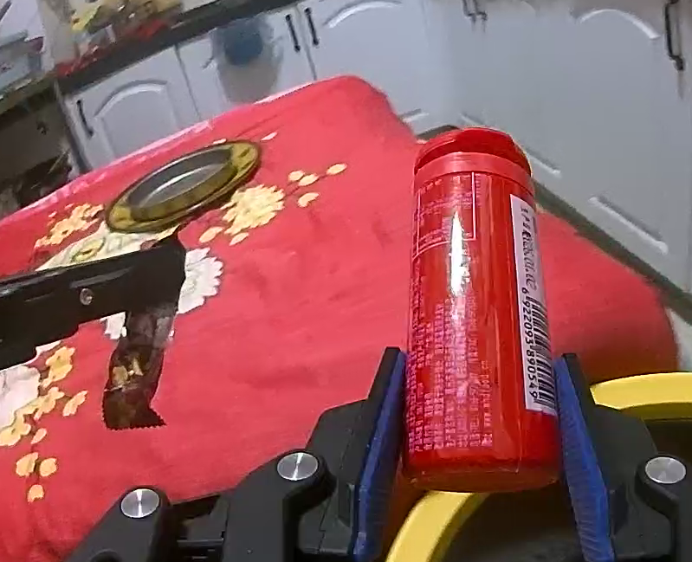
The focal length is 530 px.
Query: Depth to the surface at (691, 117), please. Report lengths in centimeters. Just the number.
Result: 63.6
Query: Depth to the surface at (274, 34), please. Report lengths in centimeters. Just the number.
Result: 156.7
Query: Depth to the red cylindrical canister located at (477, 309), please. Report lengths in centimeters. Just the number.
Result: 11.1
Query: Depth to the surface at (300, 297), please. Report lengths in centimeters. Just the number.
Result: 34.7
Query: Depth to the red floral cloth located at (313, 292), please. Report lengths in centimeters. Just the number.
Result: 34.8
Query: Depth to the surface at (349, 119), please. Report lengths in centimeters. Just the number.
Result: 58.9
